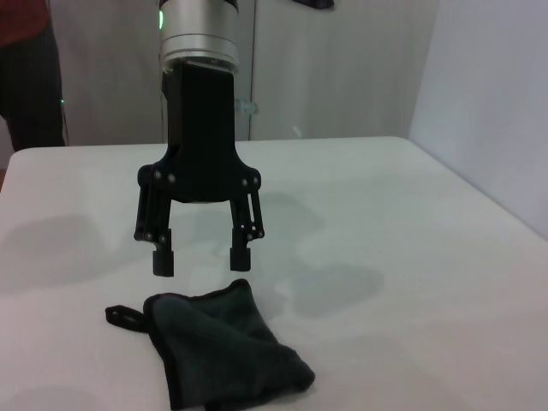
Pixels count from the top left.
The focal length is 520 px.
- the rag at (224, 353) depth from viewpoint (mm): 372
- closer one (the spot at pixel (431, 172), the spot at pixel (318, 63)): spot at pixel (431, 172)
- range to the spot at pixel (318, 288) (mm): 481
